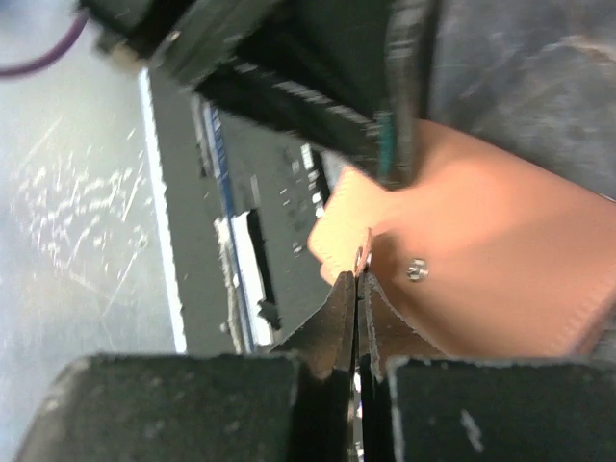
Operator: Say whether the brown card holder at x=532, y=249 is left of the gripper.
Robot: nope
